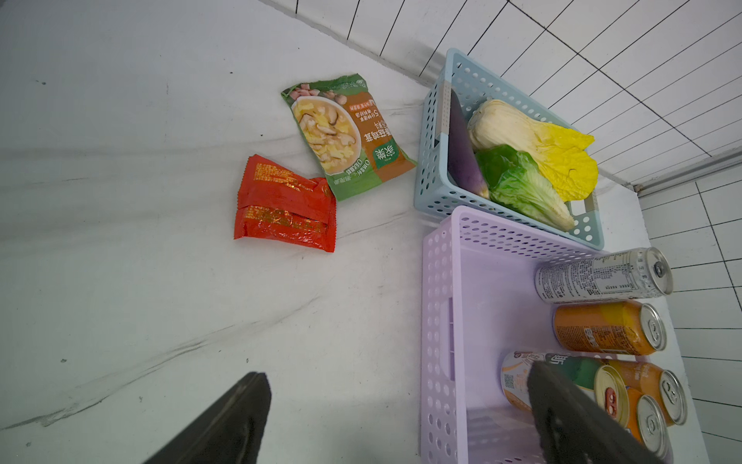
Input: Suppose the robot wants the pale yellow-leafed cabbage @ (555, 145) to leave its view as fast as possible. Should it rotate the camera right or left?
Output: left
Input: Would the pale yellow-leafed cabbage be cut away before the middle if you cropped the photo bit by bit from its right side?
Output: yes
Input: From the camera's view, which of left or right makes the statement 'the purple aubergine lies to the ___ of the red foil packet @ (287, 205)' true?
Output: right
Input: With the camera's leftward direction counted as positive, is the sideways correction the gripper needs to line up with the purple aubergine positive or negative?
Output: negative
